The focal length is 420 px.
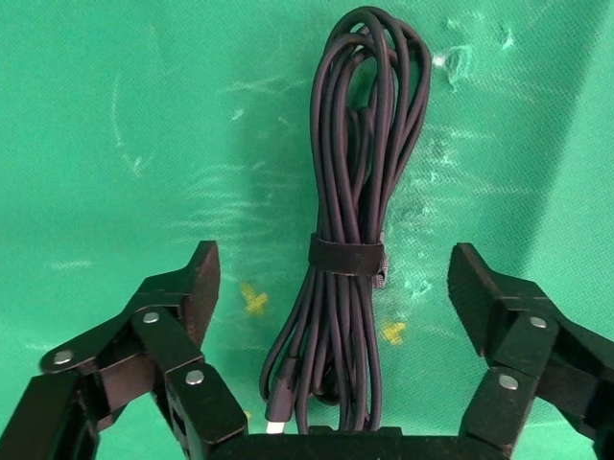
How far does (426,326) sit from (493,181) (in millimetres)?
68

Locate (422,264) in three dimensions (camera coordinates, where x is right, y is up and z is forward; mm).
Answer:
(49, -15, 177)

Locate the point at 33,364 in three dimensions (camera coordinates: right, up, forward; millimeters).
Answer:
(-131, -64, 198)

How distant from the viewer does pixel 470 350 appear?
0.18 m

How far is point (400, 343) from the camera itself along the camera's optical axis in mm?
185

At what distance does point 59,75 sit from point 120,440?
171mm

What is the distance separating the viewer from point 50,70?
0.17 metres

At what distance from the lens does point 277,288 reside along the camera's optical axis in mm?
184

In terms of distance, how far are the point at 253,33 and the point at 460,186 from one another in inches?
4.02

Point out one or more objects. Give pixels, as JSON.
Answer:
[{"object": "cable", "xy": [354, 192]}]

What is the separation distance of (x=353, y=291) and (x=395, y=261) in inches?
1.16

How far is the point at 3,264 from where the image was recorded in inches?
7.44

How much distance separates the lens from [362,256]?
15.2 cm

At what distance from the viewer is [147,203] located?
0.18 metres

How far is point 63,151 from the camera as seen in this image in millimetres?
177
